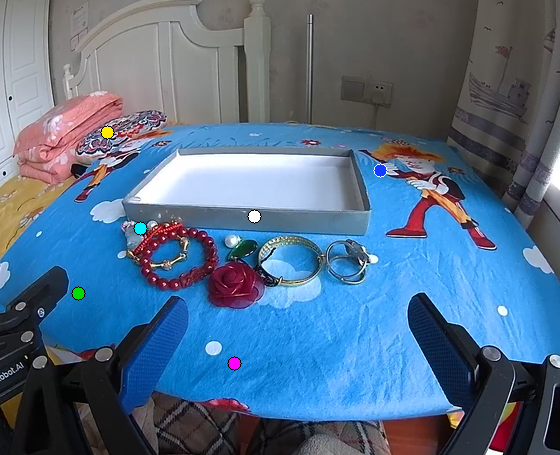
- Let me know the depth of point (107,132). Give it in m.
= 0.757
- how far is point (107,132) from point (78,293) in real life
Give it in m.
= 0.782
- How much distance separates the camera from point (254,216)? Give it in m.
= 0.278
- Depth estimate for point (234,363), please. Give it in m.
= 0.174
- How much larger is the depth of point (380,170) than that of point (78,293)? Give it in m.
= 0.194
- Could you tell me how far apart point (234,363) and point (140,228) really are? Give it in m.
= 0.214
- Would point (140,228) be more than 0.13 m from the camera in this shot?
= Yes.
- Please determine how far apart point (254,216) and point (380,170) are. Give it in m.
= 0.250
